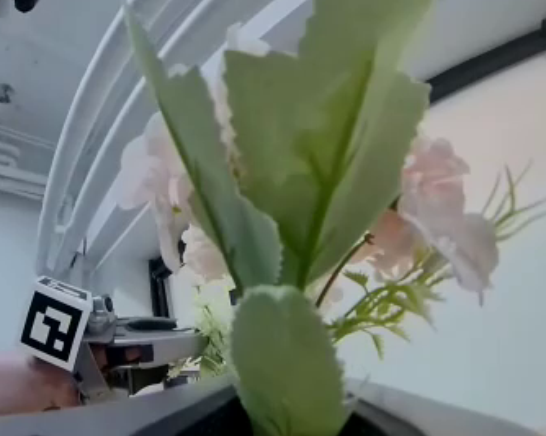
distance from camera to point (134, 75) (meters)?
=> 0.856
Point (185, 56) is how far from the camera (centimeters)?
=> 78.6
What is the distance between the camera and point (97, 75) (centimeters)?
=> 74.4
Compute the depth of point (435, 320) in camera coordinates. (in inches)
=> 26.2
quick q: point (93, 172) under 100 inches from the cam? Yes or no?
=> yes
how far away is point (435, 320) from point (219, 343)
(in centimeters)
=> 74.0
